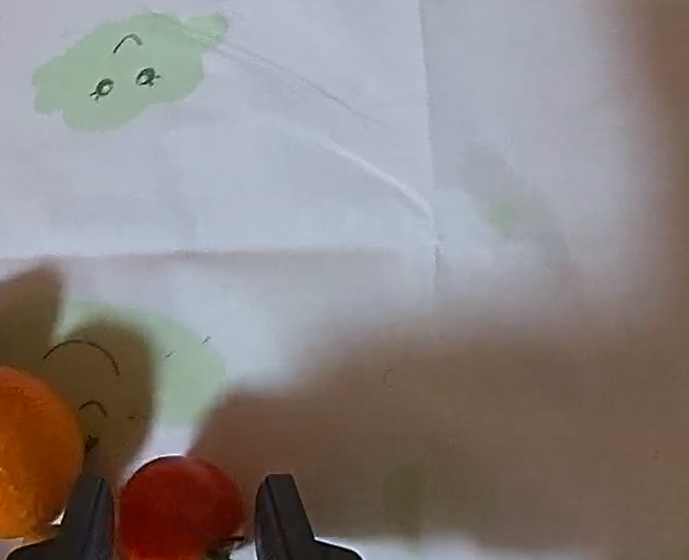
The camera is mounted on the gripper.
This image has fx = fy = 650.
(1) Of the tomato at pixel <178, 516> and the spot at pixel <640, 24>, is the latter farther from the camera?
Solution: yes
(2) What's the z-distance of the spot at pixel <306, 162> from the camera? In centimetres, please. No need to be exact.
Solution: 16 cm
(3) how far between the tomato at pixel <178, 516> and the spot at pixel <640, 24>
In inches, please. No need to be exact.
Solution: 6 in
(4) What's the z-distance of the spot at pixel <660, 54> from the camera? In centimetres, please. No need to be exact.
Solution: 15 cm
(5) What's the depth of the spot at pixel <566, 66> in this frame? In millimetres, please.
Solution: 152 mm
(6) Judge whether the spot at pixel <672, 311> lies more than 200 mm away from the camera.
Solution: no
